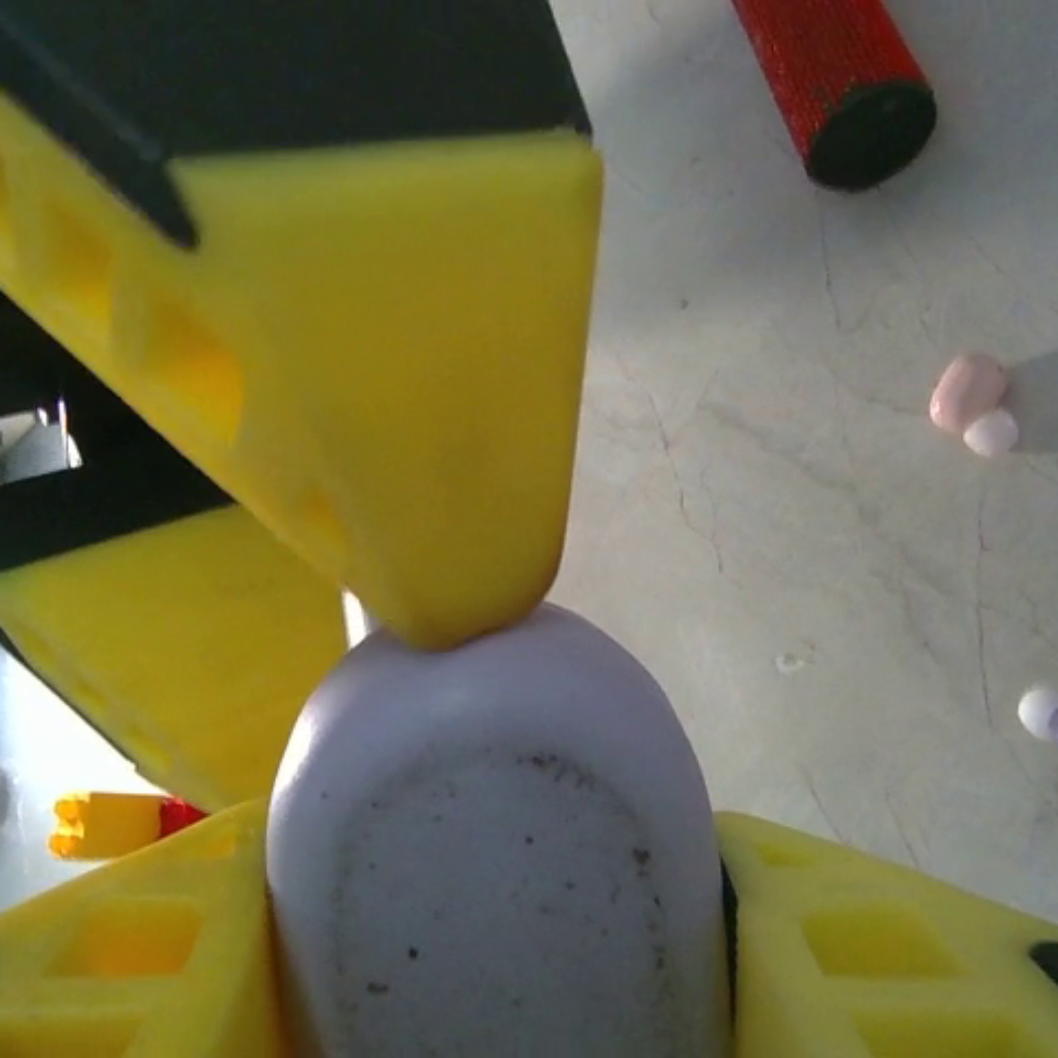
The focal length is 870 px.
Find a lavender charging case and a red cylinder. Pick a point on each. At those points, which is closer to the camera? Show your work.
Lavender charging case: pixel (490, 862), depth ≈ 6.4 cm
Red cylinder: pixel (832, 80), depth ≈ 24.9 cm
Depths: 6.4 < 24.9
Closer: lavender charging case
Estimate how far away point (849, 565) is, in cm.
24.8
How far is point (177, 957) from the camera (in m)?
0.07
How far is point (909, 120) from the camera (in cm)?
24.9
